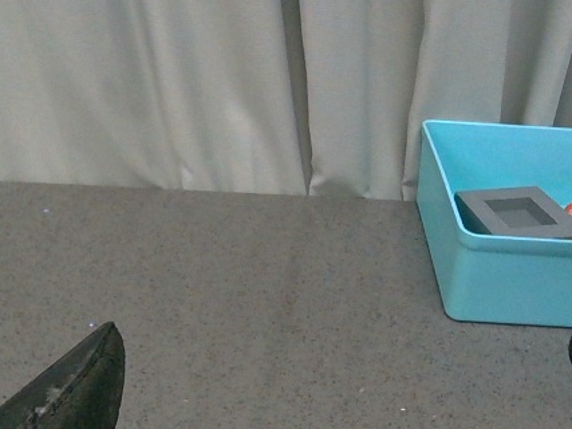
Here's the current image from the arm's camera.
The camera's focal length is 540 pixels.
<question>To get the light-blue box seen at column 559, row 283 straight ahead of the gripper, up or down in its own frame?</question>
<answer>Down.</answer>
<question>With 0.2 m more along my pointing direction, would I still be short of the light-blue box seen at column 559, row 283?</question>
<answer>Yes.</answer>
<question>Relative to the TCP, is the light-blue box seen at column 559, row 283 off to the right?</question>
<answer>Yes.</answer>
